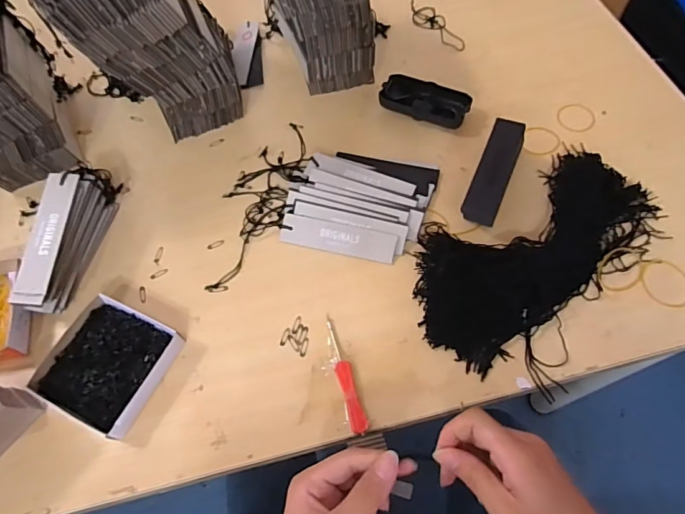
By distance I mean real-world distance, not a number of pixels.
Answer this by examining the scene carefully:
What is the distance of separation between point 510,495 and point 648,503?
0.95 metres

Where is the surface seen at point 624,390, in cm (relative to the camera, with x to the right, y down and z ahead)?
(64.8, 30.8, 104.5)

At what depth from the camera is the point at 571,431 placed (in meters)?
1.03

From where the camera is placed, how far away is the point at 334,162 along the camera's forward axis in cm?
52.7

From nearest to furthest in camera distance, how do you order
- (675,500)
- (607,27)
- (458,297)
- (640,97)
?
(458,297) → (640,97) → (607,27) → (675,500)

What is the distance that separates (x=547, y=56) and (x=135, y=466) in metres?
0.68

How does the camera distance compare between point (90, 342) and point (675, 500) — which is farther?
point (675, 500)

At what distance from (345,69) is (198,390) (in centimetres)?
41.5

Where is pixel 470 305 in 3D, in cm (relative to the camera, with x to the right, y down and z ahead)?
(12.5, 4.7, 44.3)

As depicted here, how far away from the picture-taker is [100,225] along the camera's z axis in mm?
503

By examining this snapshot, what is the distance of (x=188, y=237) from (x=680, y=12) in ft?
3.18

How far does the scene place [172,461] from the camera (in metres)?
0.40

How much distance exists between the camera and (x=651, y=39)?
3.052ft

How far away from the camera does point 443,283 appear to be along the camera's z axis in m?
0.45

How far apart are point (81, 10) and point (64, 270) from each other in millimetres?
236

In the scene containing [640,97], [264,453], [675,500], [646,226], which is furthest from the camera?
[675,500]

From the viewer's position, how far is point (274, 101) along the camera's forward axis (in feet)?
1.98

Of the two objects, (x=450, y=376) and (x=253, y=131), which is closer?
(x=450, y=376)

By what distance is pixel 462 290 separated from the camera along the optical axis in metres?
0.45

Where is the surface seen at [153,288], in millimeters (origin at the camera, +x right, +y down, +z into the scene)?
(-199, 33, 477)

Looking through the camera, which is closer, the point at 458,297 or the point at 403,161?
the point at 458,297

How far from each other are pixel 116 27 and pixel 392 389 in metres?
0.41

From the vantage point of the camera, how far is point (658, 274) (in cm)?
46.1
